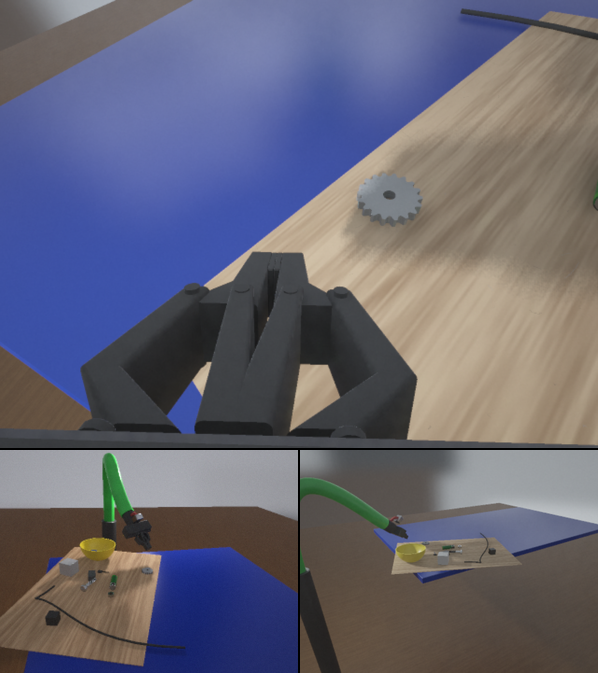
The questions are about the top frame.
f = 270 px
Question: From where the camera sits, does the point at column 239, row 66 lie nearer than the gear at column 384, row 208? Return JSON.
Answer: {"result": false}

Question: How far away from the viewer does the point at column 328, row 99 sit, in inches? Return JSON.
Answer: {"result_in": 11.8}

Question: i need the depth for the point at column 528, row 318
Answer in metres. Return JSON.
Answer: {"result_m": 0.150}

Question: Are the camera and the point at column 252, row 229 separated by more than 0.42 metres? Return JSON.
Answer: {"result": false}

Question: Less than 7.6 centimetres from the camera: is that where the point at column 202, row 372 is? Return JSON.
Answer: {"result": false}

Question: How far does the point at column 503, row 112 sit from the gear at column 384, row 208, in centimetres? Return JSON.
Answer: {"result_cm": 17.6}

